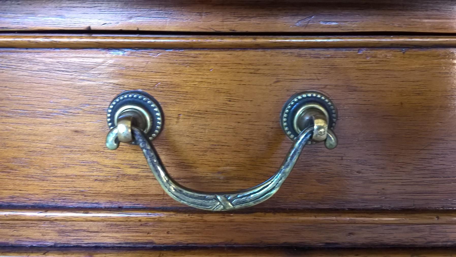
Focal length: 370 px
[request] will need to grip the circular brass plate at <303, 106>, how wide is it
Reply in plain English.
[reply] It's about 2.6 centimetres across.
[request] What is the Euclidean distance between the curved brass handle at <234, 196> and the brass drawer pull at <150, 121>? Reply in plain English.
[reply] Estimated: 5.2 centimetres.
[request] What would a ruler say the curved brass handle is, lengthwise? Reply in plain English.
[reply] 9.9 centimetres.
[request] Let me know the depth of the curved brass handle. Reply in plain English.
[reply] Maybe 16.4 centimetres.
